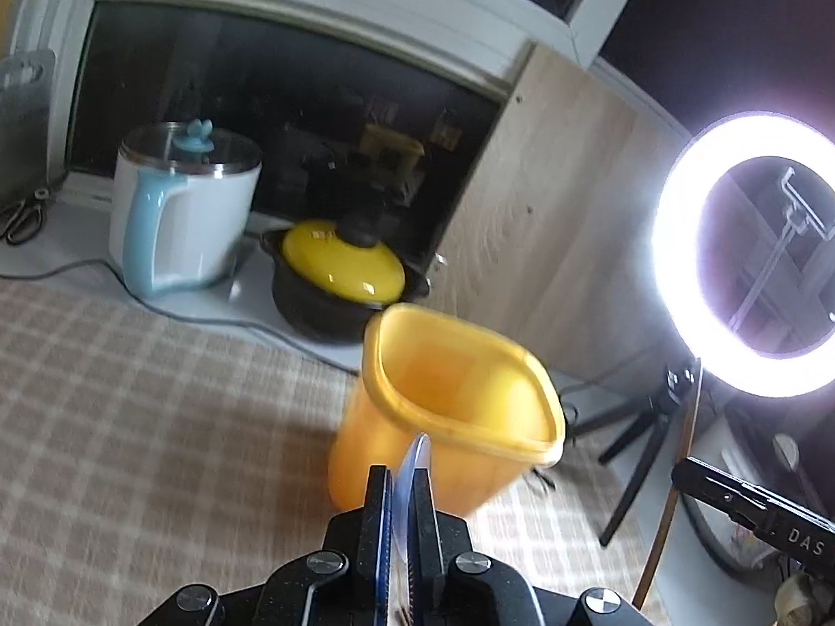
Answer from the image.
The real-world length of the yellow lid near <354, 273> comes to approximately 14.2 centimeters.
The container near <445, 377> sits 34.2 centimeters from the camera.
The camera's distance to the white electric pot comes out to 32.6 centimeters.
